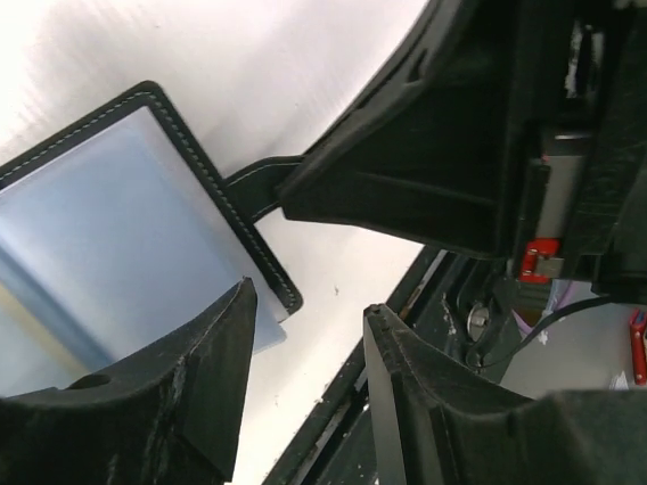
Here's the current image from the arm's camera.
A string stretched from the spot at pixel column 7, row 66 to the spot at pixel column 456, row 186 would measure 147 mm.
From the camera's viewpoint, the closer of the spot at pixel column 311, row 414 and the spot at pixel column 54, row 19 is the spot at pixel column 54, row 19.
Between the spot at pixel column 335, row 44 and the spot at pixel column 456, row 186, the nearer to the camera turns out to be the spot at pixel column 456, row 186.
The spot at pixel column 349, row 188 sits 152 mm from the camera.
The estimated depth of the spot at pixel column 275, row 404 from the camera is 222 mm.
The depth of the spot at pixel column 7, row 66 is 145 mm.
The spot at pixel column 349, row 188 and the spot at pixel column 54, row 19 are 115 mm apart.
